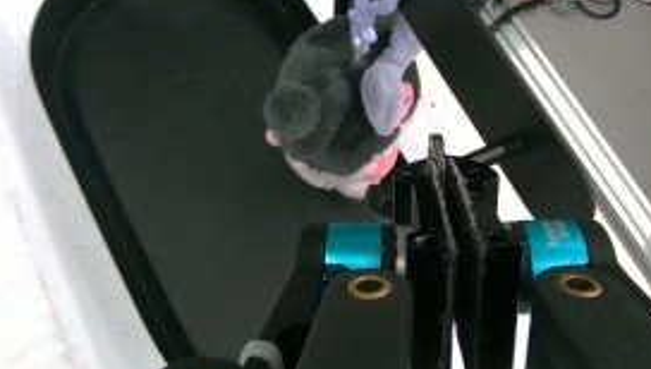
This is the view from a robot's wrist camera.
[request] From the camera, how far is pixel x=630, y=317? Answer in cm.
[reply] Approximately 6.0 cm.
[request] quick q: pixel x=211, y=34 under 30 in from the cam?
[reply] Yes.
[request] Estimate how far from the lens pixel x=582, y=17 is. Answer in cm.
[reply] Its depth is about 121.6 cm.
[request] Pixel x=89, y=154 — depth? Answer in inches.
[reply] I'd say 12.1 in.
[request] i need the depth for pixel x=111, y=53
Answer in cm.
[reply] It's roughly 33.1 cm from the lens.
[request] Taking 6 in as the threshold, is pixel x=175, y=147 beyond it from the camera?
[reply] Yes.
